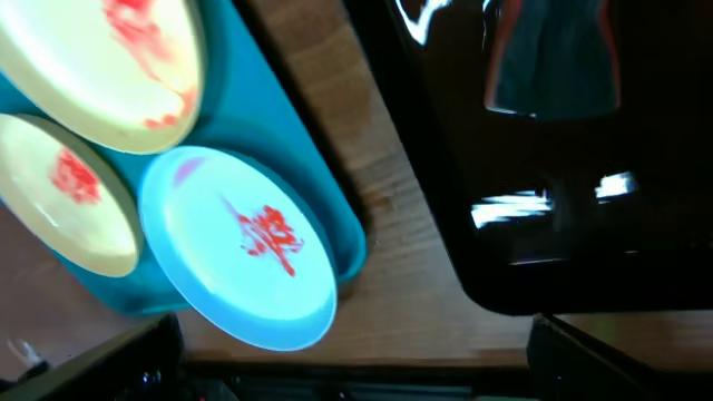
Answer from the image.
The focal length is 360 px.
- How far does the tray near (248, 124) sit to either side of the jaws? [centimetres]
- Just about 7.0 centimetres to the left.
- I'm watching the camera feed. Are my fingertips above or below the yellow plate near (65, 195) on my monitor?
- The fingertips appear below the yellow plate near (65, 195) in the frame.
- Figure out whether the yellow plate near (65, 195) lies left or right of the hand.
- Left, no doubt.
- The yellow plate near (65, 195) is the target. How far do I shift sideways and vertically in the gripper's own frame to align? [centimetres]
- Go 30.7 centimetres to the left and 8.2 centimetres down.
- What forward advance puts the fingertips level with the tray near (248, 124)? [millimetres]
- About 164 millimetres along the axis.
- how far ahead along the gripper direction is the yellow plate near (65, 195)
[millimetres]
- Looks like 272 millimetres.
